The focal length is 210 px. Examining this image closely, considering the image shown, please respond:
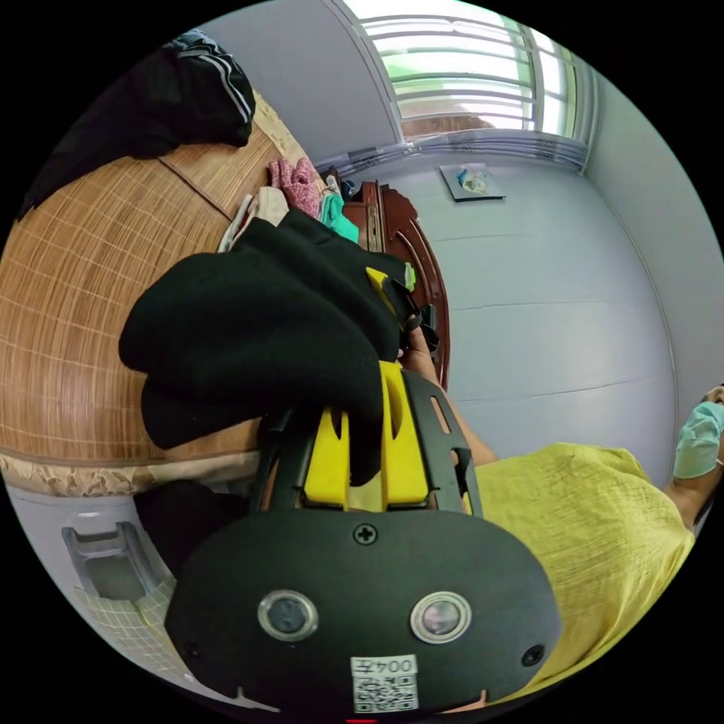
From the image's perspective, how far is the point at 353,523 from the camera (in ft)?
0.158

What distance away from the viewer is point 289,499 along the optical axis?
0.059m

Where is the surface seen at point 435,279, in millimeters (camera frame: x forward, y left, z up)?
(916, -335, 426)

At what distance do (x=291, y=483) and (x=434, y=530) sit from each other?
0.047 m

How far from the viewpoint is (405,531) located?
0.046 metres

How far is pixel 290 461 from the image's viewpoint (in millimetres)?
70

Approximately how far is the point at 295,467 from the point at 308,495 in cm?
1.1

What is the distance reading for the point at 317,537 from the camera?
4.4 cm

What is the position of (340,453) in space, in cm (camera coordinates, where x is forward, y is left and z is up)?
(7.4, 0.9, -3.0)

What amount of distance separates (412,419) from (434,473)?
0.026 m

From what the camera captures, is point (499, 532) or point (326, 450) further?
point (326, 450)

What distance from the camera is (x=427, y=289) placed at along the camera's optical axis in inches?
35.93

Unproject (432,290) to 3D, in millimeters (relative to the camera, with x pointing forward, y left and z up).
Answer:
(908, -313, 364)

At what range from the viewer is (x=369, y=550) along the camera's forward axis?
4.2cm

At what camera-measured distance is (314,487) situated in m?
0.063

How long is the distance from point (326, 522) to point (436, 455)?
0.149 feet

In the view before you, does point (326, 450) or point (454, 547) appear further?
point (326, 450)

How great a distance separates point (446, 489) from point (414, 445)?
0.81 inches

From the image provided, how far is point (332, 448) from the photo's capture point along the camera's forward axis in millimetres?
76
